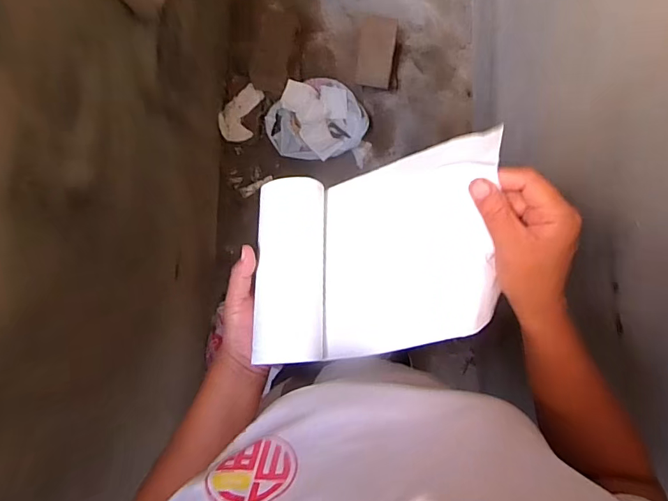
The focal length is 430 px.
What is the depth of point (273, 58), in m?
1.409
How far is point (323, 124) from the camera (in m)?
1.455
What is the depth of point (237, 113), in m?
1.498
